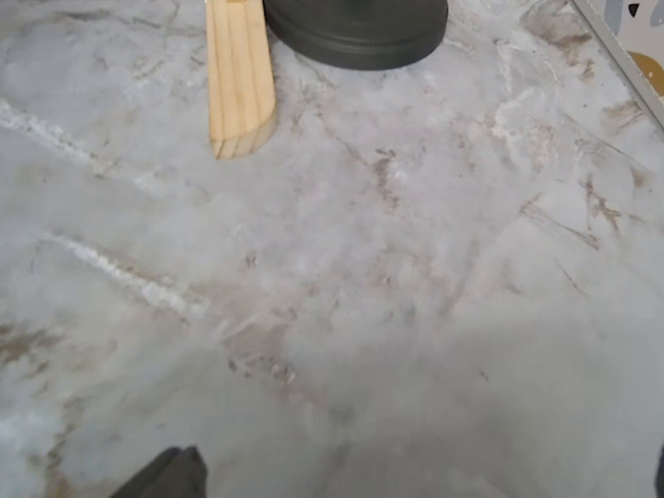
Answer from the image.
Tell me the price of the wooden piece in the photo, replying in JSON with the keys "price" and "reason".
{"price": null, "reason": "The photo doesn't show what the wooden piece cost."}

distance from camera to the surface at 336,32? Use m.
About 0.252 m from the camera.

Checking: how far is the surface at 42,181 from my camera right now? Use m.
It's about 0.220 m away.

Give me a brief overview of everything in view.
A light wooden piece with a rounded end and a dark, round base sit near the top of a mostly empty, veined grey surface. Part of a patterned item with a grey edge shows in the top right corner, and dark shapes, probably gripper fingers, poke in at the bottom left and right edge.

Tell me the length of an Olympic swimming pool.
50 metres

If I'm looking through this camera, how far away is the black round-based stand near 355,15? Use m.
Somewhere near 0.255 m.

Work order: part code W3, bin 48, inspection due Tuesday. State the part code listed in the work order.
The part code listed in the work order is W3.

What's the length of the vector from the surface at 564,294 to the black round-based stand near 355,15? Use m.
Approximately 0.172 m.

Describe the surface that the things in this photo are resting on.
It is a pale grey, marble-patterned surface with white and brown veining.

